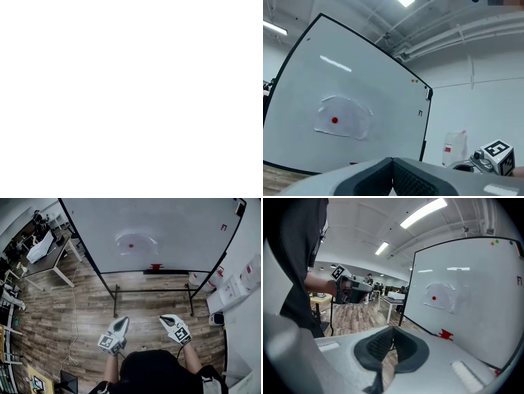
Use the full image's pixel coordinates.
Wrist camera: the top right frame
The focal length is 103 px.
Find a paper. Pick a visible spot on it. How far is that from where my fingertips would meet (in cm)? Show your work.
Where the fingertips would meet: pixel (399, 156), depth ~ 11.0 cm
Paper: pixel (344, 117), depth ~ 57.4 cm
Ahead = object depth - fingertip depth = 57.4 - 11.0 = 46.4 cm
Right of the fingertips ~ -28.8 cm
Down from the fingertips ~ -0.2 cm
Distance = sqrt(ahead**2 + right**2 + down**2) = sqrt(46.4**2 + (-28.8)**2 + (-0.2)**2) = 54.6 cm
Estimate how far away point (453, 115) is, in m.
1.532
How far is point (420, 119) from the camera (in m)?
1.010
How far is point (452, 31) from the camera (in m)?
1.347
